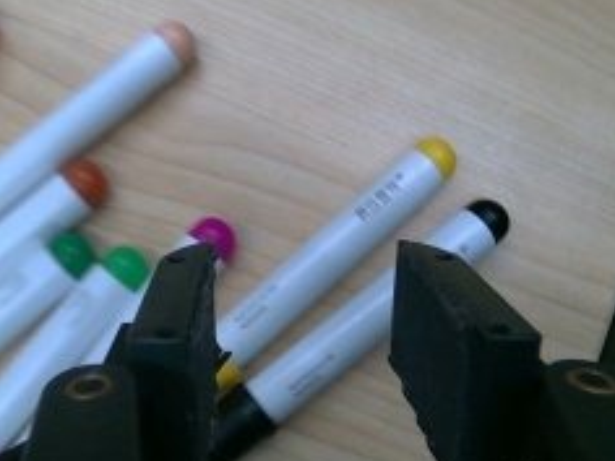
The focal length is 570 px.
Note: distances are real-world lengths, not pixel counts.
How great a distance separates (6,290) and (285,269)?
8.0cm

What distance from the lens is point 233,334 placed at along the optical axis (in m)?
0.161

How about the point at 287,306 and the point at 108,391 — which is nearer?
the point at 108,391

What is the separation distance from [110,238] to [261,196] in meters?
0.049

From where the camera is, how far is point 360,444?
6.52 inches

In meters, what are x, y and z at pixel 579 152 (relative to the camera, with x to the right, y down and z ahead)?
(0.085, -0.024, 0.187)

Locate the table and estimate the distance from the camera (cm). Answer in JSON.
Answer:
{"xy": [491, 53], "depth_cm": 19.2}

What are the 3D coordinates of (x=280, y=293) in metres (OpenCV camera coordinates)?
(-0.008, 0.018, 0.164)

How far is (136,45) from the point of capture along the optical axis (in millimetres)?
171

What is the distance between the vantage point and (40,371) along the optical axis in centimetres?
15.1

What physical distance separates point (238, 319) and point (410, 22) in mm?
113

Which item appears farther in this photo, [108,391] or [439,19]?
[439,19]

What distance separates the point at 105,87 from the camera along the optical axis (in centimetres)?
16.8

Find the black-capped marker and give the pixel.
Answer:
[384,308]

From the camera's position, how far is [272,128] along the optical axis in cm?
18.3

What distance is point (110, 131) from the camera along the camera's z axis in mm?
179

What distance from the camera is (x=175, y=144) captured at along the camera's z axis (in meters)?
0.180

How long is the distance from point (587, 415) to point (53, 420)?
0.060m

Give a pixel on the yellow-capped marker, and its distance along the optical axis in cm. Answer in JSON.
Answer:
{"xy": [345, 253], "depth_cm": 16.8}

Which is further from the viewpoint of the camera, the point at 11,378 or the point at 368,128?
the point at 368,128
